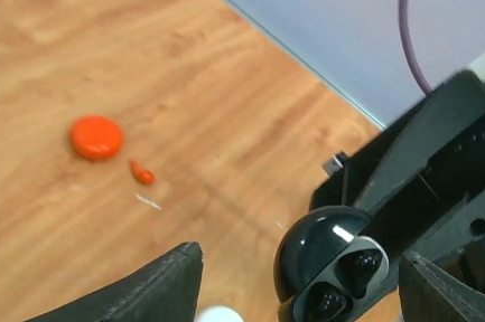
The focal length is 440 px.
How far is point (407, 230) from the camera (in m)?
0.22
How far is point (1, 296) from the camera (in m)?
0.33
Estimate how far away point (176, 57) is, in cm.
56.9
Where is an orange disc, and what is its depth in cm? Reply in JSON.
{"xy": [95, 135], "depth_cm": 42.2}
